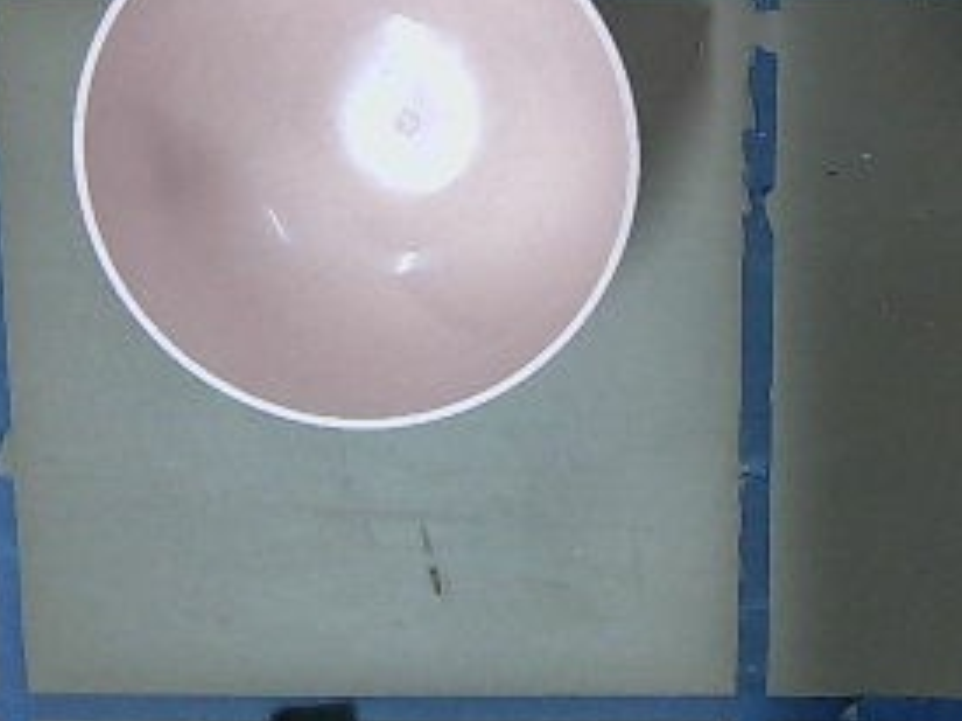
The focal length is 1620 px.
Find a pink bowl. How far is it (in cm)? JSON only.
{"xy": [355, 134], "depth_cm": 48.9}
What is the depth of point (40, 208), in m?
0.498
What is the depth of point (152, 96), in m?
0.448
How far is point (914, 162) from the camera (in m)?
0.497
